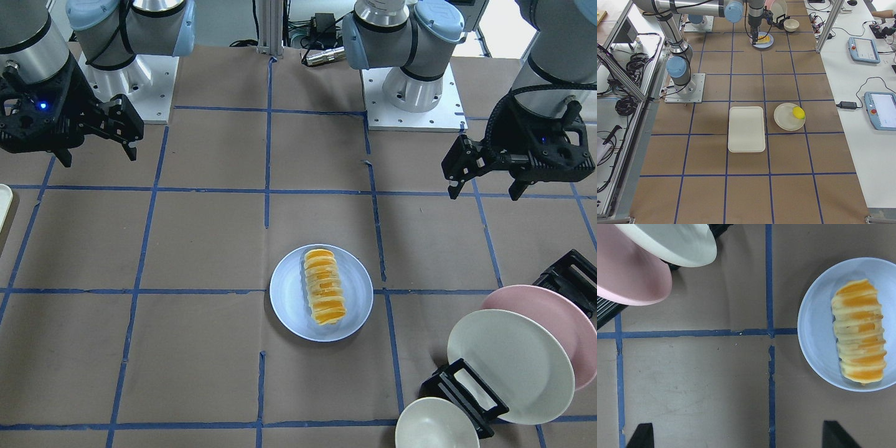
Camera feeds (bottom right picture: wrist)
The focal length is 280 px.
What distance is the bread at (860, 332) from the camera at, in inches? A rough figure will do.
~15 inches
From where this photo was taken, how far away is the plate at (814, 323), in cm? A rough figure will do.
~43 centimetres
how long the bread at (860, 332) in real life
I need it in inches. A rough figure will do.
~6 inches
